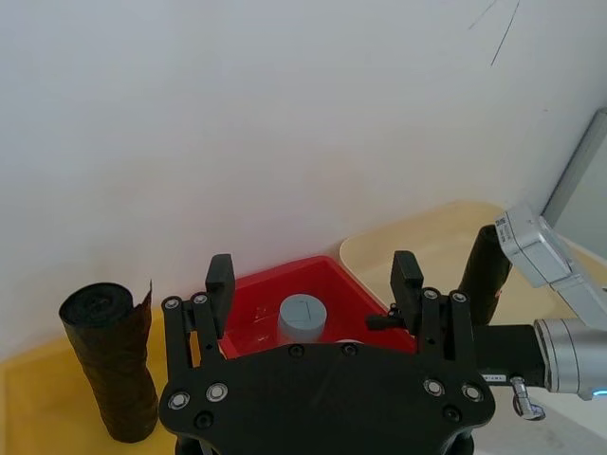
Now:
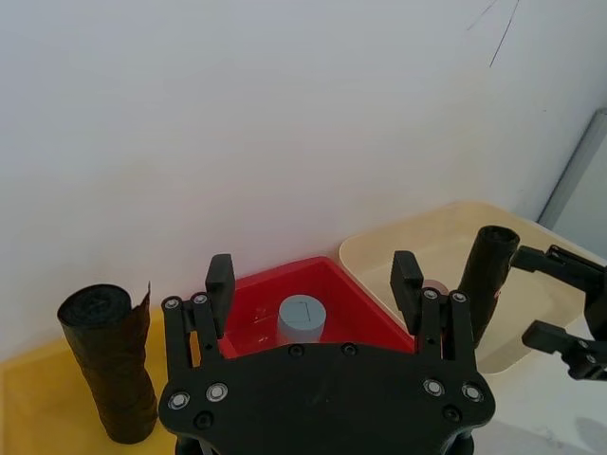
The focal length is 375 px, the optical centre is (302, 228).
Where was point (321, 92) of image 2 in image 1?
[321, 91]
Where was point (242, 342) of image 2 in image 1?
[243, 341]
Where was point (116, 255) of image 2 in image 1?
[117, 254]
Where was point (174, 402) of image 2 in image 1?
on the gripper
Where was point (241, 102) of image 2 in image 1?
[242, 101]
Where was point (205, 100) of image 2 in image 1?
[206, 99]
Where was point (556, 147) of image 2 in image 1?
[556, 146]
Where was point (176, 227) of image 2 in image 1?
[177, 225]
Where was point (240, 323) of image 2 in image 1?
[241, 322]
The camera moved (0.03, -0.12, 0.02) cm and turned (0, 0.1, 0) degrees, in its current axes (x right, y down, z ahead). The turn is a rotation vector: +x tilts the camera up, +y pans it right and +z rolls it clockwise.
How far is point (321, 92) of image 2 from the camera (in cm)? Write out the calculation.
Match in image 1: (321, 91)
Lens distortion: small
Corrected for the turn = (321, 91) rotated by (0, -0.1, 0) degrees = (320, 91)
Disparity in x = 320 - 321 = -1 px, too small to triangulate
Depth by eye ≈ 39.9 cm
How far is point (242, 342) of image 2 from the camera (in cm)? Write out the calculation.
Match in image 1: (243, 341)
Lens distortion: small
Corrected for the turn = (243, 341) rotated by (0, -0.1, 0) degrees = (242, 341)
Disparity in y = 341 - 342 = -1 px, too small to triangulate
Depth by eye ≈ 46.1 cm
